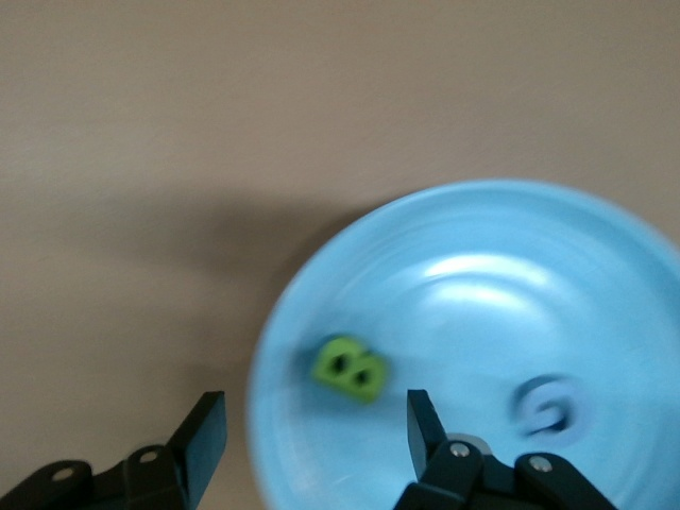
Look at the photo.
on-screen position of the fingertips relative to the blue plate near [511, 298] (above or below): below
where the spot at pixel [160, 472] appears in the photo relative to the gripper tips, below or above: below
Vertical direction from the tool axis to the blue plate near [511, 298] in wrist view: up
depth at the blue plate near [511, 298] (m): 0.19
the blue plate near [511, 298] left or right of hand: right
